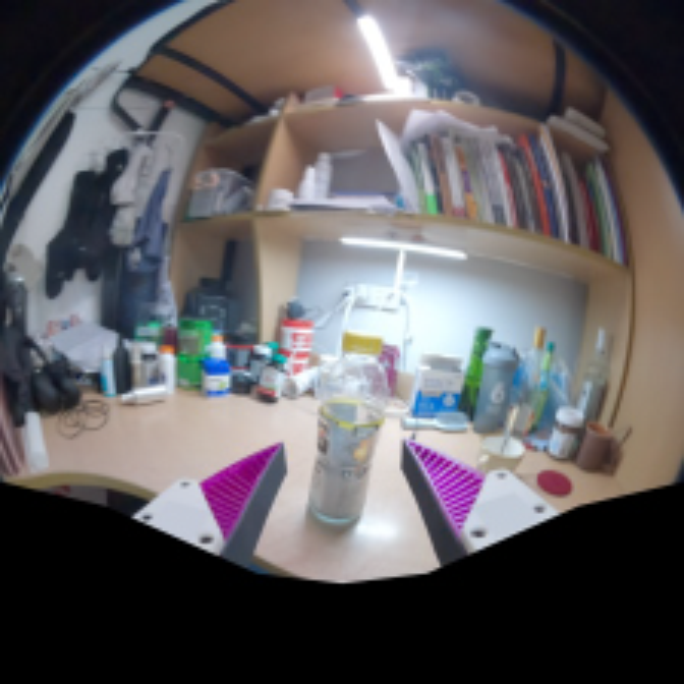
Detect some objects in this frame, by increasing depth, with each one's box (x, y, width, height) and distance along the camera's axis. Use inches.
- clear plastic bottle: [308, 345, 83, 180], 9.8 in
- book: [510, 147, 34, 85], 17.4 in
- book: [498, 147, 24, 82], 18.1 in
- book: [476, 140, 34, 86], 18.6 in
- book: [461, 137, 34, 86], 18.9 in
- book: [440, 134, 27, 83], 19.3 in
- book: [418, 140, 22, 74], 21.1 in
- gray water bottle: [473, 342, 46, 92], 21.3 in
- green glass bottle: [458, 327, 34, 94], 25.4 in

